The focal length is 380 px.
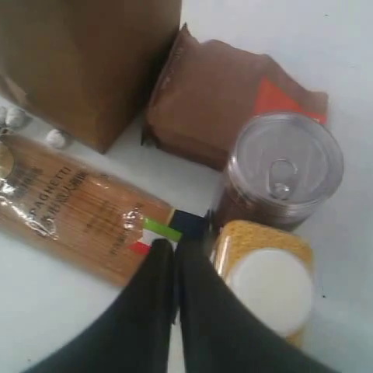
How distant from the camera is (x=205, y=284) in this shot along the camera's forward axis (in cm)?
8.9

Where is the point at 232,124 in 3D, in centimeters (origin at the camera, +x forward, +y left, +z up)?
(34.4, -4.2, 5.6)

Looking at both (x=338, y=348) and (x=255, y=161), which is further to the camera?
(x=338, y=348)

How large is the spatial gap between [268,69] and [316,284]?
209 millimetres

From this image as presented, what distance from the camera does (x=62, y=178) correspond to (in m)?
0.329

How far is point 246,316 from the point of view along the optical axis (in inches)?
3.00

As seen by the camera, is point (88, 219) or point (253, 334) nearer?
point (253, 334)

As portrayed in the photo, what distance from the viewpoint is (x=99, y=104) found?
0.311 metres

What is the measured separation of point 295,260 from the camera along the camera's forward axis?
187 mm

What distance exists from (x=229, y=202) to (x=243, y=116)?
0.370ft

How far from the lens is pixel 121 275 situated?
0.308m

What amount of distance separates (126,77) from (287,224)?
0.181 metres

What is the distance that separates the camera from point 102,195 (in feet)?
1.081

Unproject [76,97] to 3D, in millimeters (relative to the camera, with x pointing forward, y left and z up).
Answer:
(299, 87, 70)

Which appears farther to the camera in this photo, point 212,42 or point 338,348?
point 212,42

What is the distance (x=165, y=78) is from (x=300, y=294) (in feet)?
0.766

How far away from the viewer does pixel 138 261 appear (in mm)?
308
